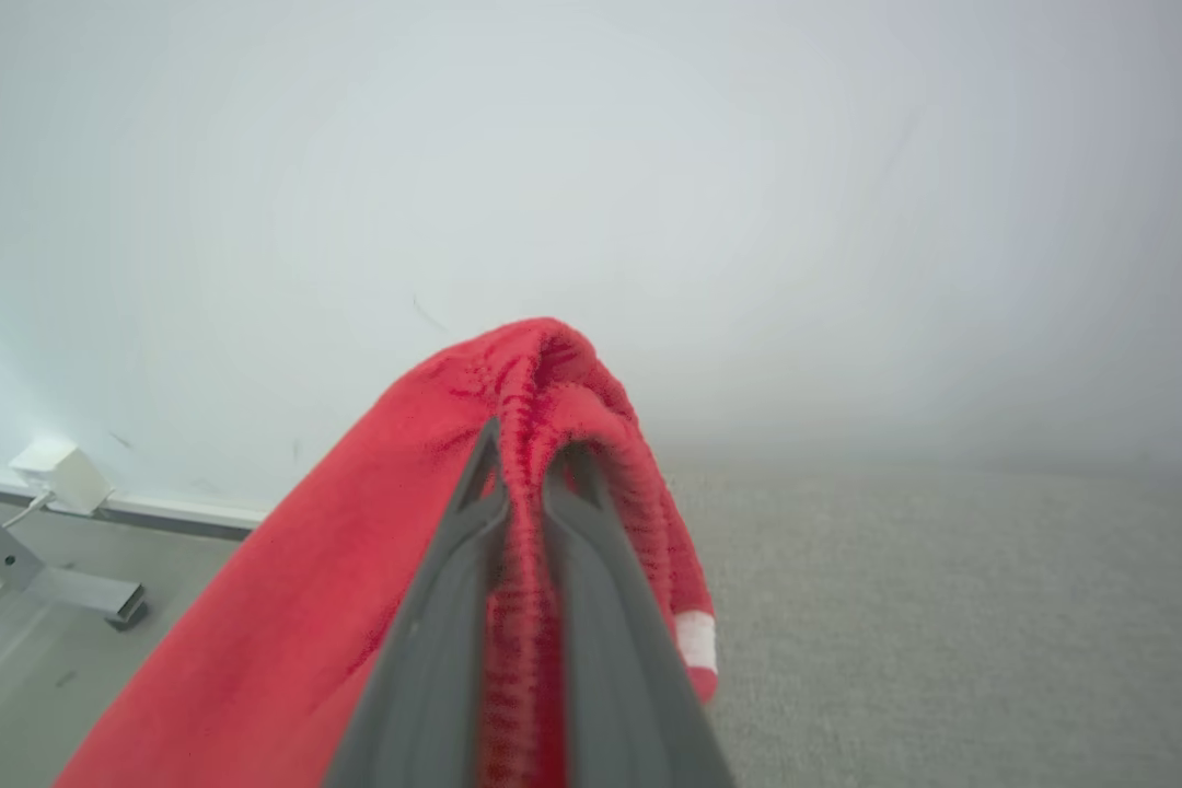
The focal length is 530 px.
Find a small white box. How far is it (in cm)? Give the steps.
Pixel: (54, 466)
Opposite edges: (31, 444), (95, 508)
Apparent size = √((95 - 31)² + (508 - 444)²) = 91 px
Real size ≈ 12.4 cm
Depth = focal length · real size / apparent size = 530 · 12.4 / 91 = 72.2 cm
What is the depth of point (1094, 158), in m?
0.266
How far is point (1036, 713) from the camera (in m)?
0.168
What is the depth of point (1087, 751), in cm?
15.7
